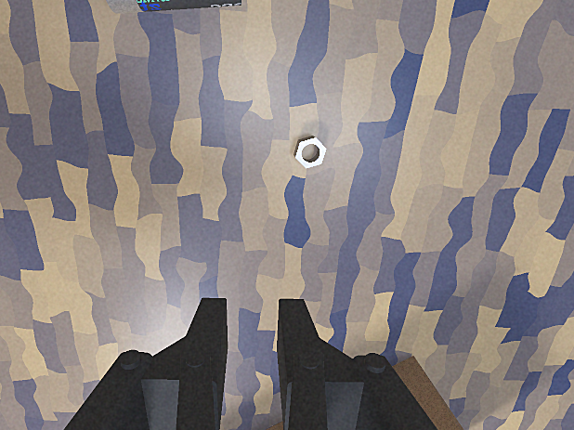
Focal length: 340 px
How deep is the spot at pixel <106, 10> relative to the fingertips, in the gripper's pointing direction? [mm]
119 mm.
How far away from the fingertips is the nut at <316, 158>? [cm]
12 cm.
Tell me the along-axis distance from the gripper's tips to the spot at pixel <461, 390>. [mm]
122 mm.
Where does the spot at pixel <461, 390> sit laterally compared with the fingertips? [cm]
Right: 18 cm.
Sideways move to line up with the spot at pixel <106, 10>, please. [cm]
Left: 8 cm.
